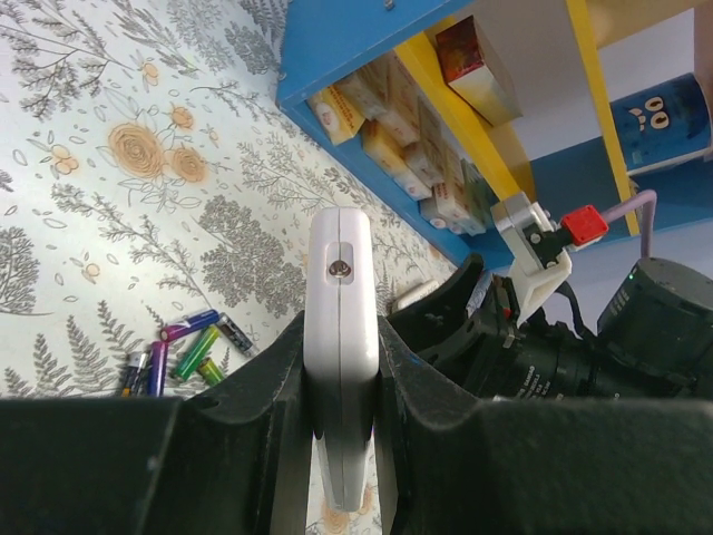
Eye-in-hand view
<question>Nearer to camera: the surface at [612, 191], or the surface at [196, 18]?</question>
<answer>the surface at [196, 18]</answer>
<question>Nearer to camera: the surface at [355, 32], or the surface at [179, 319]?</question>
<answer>the surface at [179, 319]</answer>
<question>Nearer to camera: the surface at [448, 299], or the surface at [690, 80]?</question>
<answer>the surface at [448, 299]</answer>
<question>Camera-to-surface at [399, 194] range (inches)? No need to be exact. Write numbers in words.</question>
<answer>twenty-four inches</answer>
